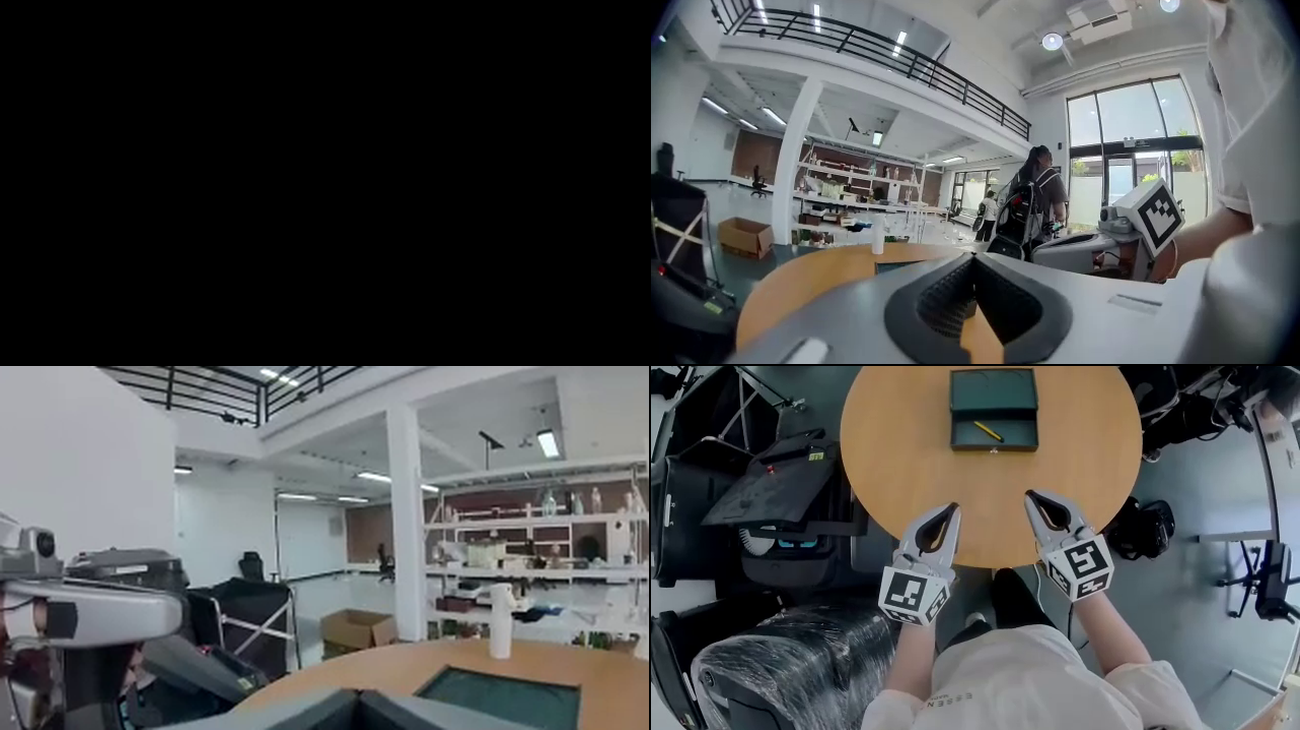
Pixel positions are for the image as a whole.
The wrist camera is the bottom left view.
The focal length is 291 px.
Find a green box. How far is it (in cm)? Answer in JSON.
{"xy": [506, 698], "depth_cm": 40.4}
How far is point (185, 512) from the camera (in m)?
4.191
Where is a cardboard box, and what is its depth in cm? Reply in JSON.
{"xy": [361, 632], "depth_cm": 251.4}
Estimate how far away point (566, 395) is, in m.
2.459
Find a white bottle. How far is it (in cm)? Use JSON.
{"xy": [500, 624], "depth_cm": 67.7}
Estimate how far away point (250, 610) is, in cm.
146.4
